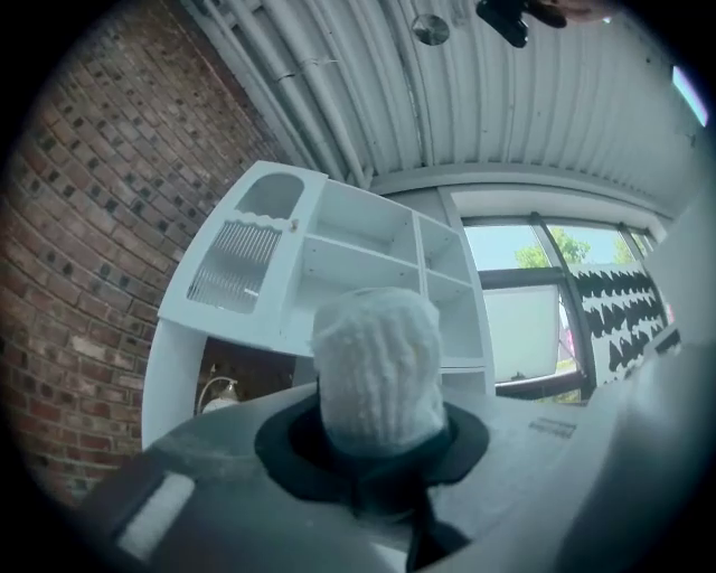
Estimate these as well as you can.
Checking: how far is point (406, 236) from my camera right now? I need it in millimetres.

694 mm

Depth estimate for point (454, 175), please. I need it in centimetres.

114.9 cm

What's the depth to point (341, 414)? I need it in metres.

0.067 m

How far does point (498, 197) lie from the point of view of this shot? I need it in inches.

44.4 in

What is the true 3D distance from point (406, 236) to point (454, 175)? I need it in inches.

40.8 in

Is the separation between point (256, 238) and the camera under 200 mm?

No

